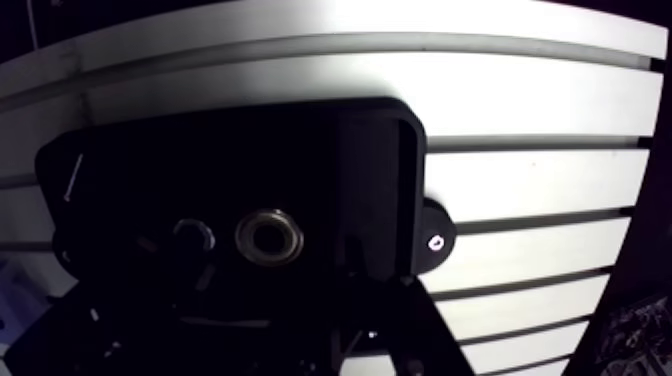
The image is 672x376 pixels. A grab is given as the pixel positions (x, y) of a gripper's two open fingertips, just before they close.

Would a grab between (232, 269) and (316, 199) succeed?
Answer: Yes

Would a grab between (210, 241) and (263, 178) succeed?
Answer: No

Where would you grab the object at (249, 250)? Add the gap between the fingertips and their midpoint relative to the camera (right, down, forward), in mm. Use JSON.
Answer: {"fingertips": [[217, 225], [327, 248]], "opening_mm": 58, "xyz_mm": [-30, 20, 193]}

